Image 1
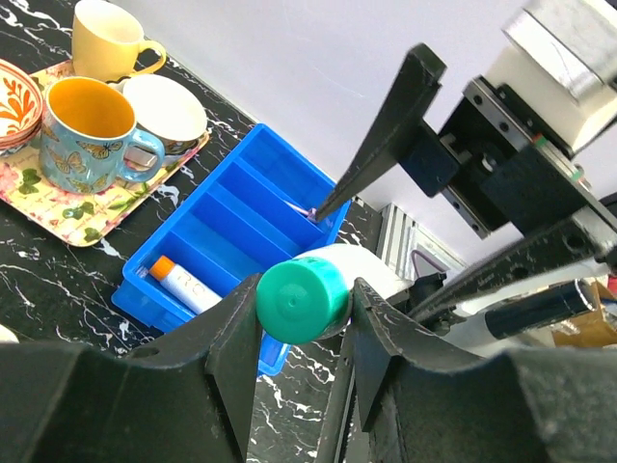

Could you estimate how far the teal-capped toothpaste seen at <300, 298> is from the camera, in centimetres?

About 11.8 cm.

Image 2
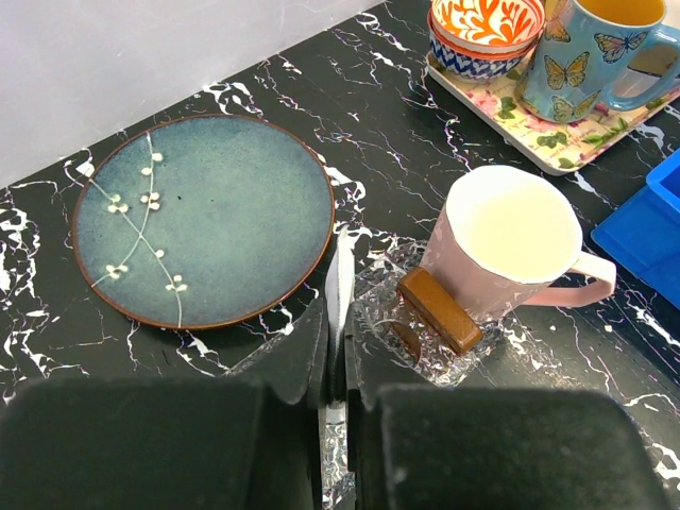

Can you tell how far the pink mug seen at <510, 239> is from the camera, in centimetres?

About 24.2 cm.

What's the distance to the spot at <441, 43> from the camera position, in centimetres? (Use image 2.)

About 41.9 cm.

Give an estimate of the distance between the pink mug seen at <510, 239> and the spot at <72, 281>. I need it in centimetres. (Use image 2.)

About 33.3 cm.

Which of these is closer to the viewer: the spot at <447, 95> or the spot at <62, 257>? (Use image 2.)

The spot at <62, 257>.

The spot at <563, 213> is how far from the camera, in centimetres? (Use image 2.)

About 25.3 cm.

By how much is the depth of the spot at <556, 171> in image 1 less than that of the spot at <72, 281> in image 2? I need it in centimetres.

15.7 cm.

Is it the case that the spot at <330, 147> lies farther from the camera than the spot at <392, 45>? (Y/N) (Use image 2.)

N.

